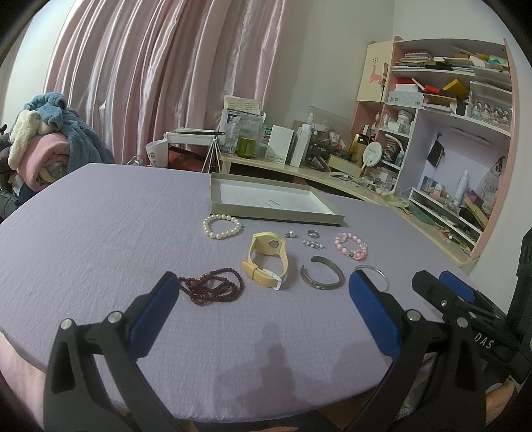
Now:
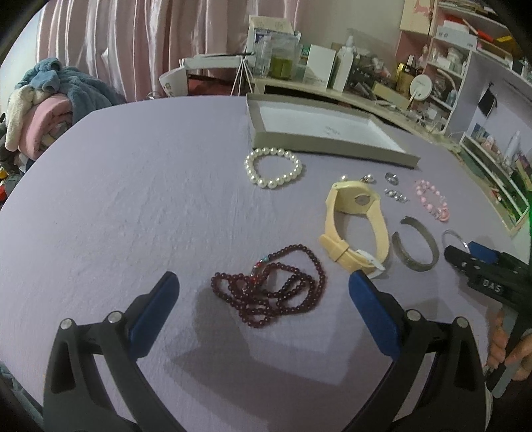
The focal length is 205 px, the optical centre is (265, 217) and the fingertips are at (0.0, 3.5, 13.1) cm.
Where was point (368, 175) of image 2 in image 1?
[290, 232]
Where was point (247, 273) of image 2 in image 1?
[196, 278]
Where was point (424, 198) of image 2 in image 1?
[340, 245]
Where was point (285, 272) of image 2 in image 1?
[219, 280]
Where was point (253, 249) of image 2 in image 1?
[202, 268]
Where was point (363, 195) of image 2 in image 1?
[273, 240]
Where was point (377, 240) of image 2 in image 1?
[283, 267]
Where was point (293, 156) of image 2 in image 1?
[236, 220]
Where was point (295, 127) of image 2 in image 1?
[244, 200]
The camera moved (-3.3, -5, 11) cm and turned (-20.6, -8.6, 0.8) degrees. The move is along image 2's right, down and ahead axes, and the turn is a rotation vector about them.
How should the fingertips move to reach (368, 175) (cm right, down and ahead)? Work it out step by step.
Match in image 1: (290, 232)
Lens distortion: too large to triangulate
Estimated depth ~ 23.3 cm
Right of the camera ~ 13.1 cm
Down from the camera ~ -5.3 cm
From the fingertips = (right, down, depth) - fingertips = (13.1, -5.3, 23.3) - (0.0, 3.5, 13.1) = (13.1, -8.8, 10.2) cm
Between the fingers? no
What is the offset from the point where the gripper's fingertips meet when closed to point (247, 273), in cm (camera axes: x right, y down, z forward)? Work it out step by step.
Match in image 1: (196, 278)
Lens distortion: too large to triangulate
Estimated depth ~ 13.9 cm
Right of the camera ~ -1.2 cm
Down from the camera ~ 4.0 cm
From the fingertips = (right, down, depth) - fingertips = (-1.2, 4.0, 13.9) - (0.0, 3.5, 13.1) = (-1.2, 0.5, 0.8) cm
Between the fingers? maybe
